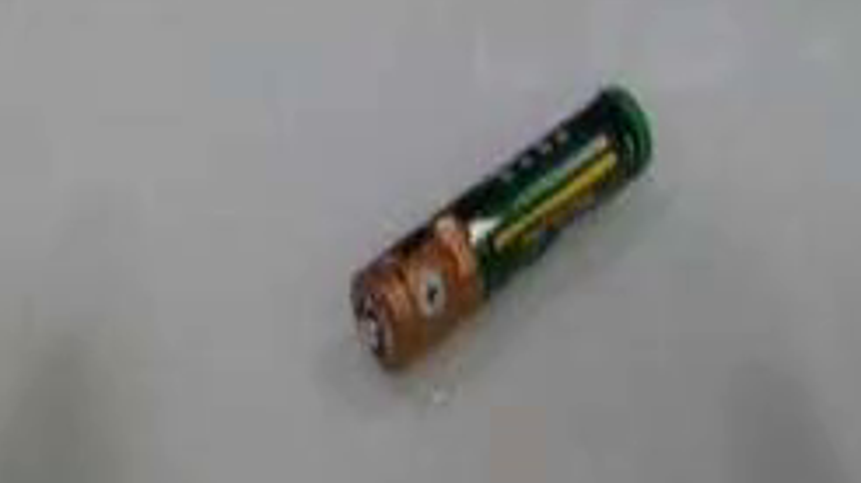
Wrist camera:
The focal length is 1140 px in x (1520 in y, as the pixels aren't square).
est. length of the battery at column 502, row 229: 4 centimetres
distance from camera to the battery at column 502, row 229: 13 centimetres
